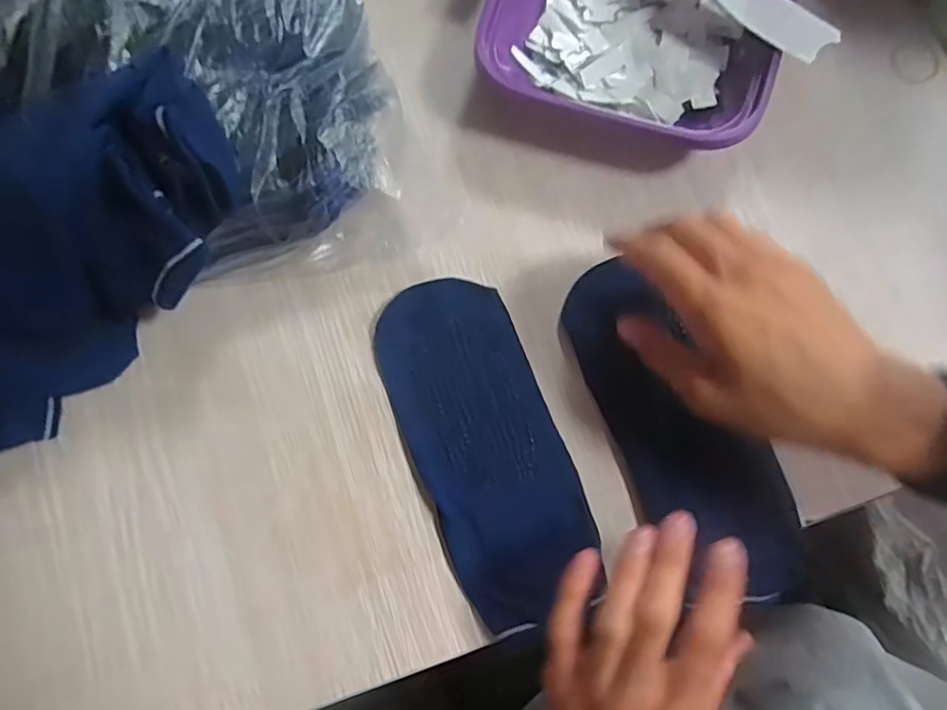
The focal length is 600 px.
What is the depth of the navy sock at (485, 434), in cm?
35.7
